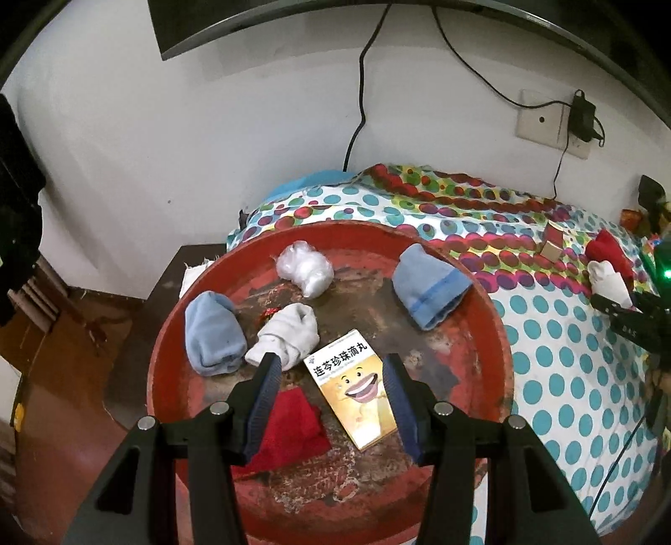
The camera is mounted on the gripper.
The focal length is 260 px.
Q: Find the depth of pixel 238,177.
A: 17.9 inches
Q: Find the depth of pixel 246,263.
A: 11.7 inches
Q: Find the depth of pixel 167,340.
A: 8.7 inches
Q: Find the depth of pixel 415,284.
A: 8.7 inches
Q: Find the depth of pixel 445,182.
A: 14.6 inches
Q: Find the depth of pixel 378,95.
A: 11.6 inches
